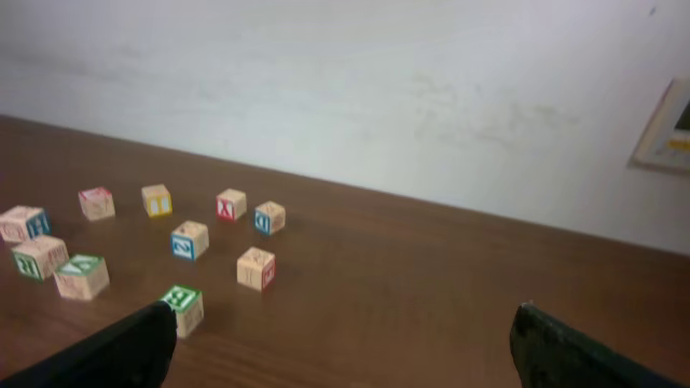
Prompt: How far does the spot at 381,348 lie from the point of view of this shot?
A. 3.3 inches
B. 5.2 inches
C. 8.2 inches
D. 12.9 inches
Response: D.

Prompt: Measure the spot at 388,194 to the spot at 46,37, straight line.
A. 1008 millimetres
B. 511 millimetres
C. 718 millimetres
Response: C.

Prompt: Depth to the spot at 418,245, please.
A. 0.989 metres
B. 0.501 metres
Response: B.

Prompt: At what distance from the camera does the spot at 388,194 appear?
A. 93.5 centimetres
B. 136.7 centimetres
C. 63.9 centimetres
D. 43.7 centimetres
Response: C.

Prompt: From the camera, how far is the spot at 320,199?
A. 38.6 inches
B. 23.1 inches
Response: B.

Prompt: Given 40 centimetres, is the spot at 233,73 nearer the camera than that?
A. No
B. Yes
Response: A.

